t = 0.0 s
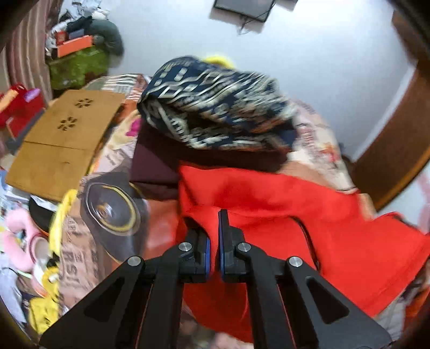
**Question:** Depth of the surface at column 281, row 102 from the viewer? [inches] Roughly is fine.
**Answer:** 7 in

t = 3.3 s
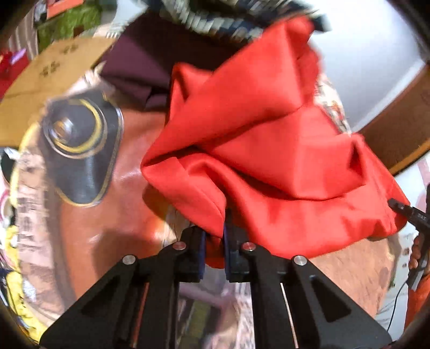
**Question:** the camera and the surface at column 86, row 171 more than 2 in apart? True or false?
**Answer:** true

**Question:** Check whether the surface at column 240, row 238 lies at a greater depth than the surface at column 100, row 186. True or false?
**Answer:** false

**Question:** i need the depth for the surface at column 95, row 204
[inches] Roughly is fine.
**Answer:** 4 in

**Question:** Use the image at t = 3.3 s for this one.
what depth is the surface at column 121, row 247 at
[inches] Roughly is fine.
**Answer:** 5 in

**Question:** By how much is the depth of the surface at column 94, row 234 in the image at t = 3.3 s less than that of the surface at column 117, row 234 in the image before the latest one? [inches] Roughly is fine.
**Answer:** 3 in

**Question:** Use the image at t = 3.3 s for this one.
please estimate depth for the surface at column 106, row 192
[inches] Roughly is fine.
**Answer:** 5 in

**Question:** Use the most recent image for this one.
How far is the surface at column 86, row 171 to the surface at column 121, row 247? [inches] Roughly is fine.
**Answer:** 3 in

